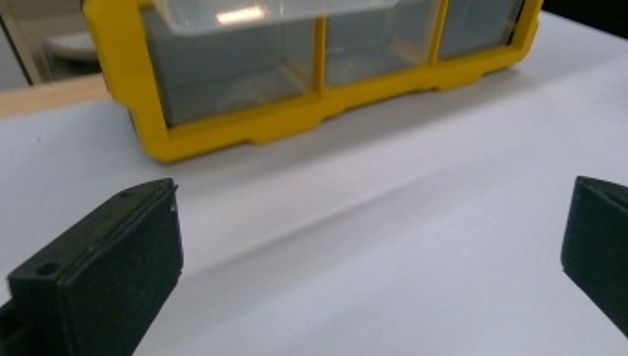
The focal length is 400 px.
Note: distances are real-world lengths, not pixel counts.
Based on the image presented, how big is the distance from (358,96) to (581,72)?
27.8 cm

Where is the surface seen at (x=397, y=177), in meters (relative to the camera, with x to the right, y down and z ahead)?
(0.060, -0.001, 0.282)

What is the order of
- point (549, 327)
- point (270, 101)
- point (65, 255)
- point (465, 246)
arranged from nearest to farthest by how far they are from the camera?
point (65, 255) → point (549, 327) → point (465, 246) → point (270, 101)

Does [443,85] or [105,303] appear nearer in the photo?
[105,303]

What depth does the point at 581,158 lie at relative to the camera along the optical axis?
1.004 ft

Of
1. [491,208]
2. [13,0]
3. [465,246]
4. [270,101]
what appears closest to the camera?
[465,246]

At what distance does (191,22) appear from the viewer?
0.525 feet

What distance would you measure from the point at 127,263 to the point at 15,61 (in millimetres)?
1402

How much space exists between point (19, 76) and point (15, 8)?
19.6cm

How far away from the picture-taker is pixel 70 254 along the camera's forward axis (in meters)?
0.06

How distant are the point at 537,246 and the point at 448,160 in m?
0.09

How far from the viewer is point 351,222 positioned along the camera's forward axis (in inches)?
9.74

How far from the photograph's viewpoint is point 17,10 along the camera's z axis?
1.09m

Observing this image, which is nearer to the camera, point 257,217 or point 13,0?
point 257,217

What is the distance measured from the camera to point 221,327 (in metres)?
0.19

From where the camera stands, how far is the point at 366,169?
0.29 meters

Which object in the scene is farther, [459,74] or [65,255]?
[459,74]

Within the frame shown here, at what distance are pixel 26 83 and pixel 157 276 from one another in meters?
1.42

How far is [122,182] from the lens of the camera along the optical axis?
0.27 m

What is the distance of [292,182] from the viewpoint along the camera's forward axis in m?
0.27

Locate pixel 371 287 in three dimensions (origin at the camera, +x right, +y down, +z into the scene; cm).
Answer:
(3.1, 5.8, 21.3)

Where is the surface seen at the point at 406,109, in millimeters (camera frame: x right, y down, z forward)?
(83, -62, 353)

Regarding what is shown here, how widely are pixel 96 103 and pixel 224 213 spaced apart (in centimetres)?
18.2
